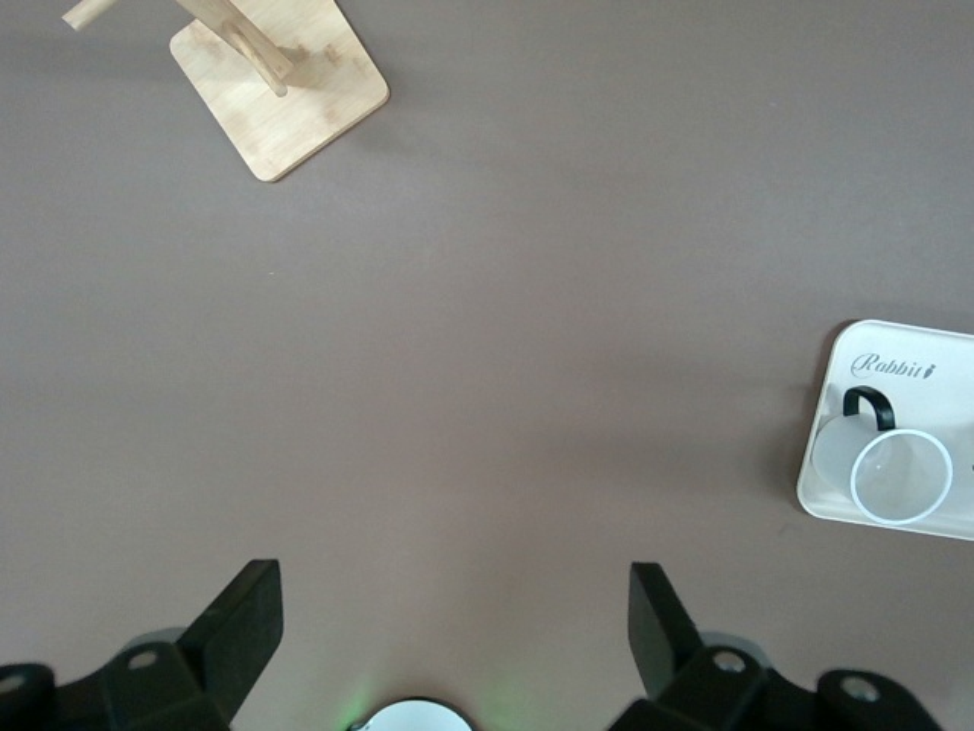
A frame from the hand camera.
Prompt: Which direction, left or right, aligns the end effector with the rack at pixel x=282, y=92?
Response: Left

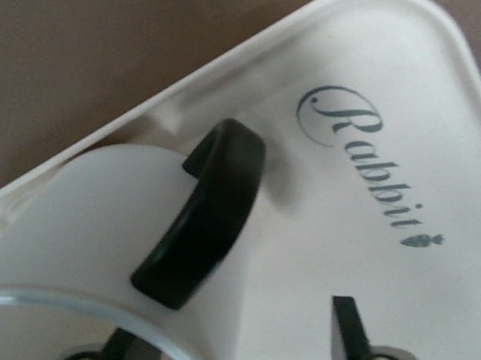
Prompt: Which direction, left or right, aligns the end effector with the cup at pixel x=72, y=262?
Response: Left

